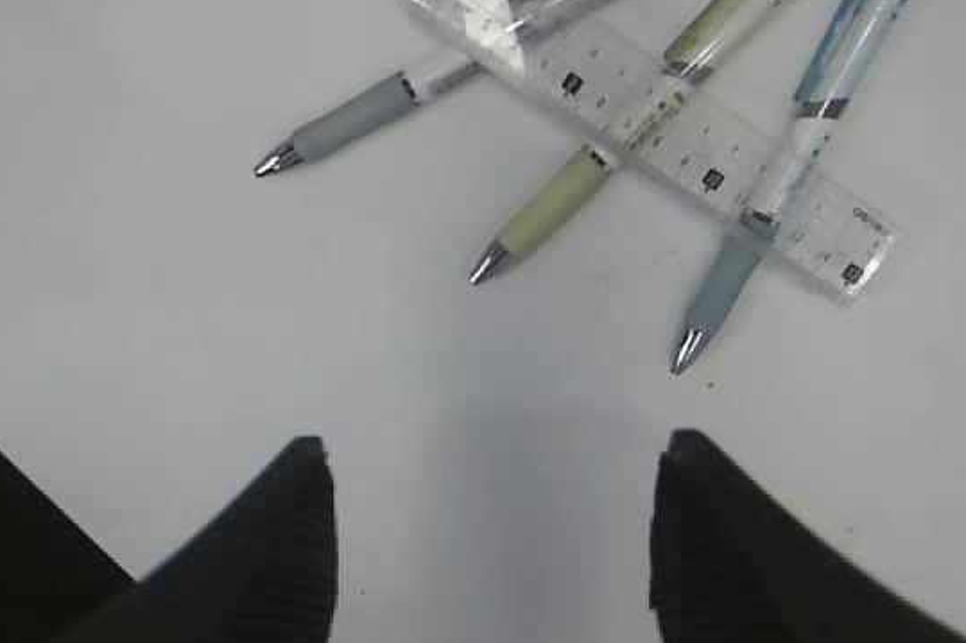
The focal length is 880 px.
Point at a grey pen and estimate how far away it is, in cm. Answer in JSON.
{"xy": [391, 102], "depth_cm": 26.6}
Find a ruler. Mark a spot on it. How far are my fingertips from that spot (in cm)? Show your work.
Where the fingertips would meet: at (490, 459), depth ≈ 12.1 cm
Ruler: at (705, 162), depth ≈ 26.4 cm
Forward = object depth − fingertip depth = 26.4 − 12.1 = 14.3 cm
Right of the fingertips ≈ 6.3 cm
Down from the fingertips ≈ -5.9 cm
Straight-line distance = √(forward² + right² + down²) = √(14.3² + 6.3² + (-5.9)²) = 16.7 cm
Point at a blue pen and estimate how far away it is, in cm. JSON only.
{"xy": [732, 264], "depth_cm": 26.8}
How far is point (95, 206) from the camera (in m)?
0.29
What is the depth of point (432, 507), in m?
0.30
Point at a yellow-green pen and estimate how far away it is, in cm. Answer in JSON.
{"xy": [552, 197], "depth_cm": 26.8}
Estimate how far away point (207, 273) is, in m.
0.29
